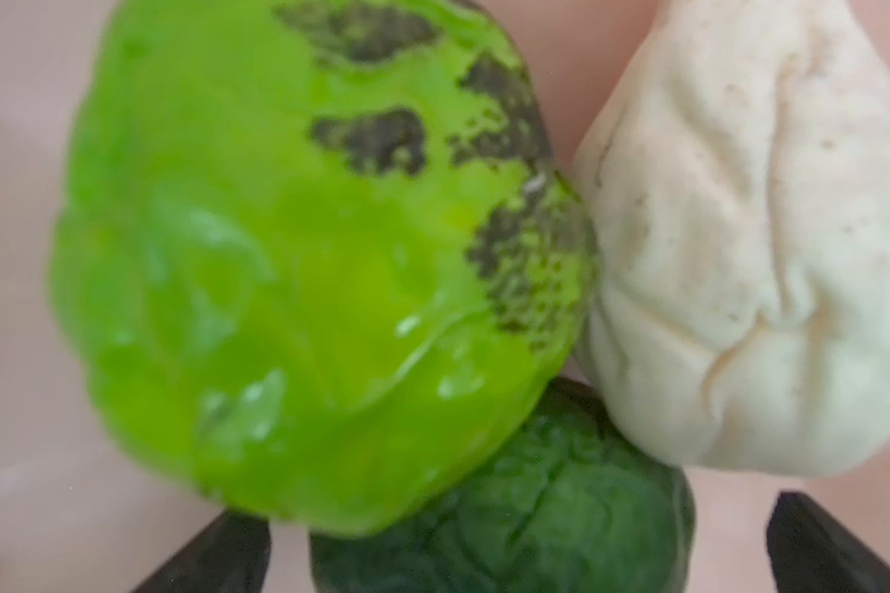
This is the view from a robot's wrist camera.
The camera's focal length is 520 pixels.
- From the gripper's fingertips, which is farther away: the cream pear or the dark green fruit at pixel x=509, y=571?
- The cream pear.
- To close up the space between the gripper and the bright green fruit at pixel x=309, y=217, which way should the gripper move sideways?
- Left.
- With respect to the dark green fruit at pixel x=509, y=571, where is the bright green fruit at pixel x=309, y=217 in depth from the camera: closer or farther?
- Closer.
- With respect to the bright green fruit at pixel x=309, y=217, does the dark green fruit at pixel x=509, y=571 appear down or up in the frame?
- Down.
